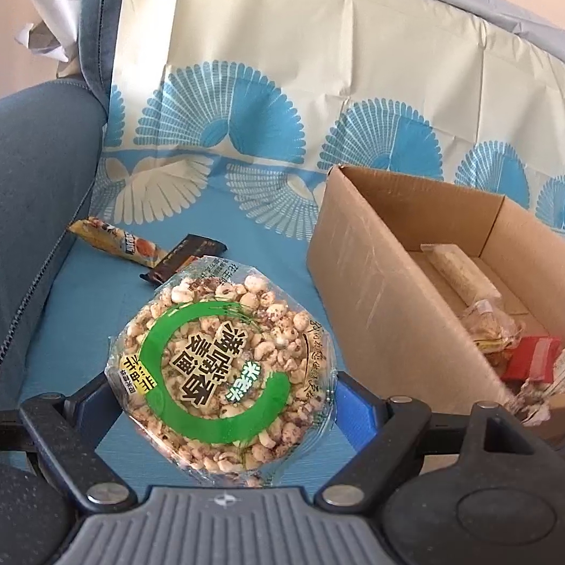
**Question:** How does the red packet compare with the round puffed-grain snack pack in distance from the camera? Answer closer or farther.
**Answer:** farther

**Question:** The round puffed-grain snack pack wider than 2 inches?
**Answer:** yes

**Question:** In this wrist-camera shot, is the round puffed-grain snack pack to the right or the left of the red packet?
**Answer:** left

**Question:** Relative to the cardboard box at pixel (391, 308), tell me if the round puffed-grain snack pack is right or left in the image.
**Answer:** left

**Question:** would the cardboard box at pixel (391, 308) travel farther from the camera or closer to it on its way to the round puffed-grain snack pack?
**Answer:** closer

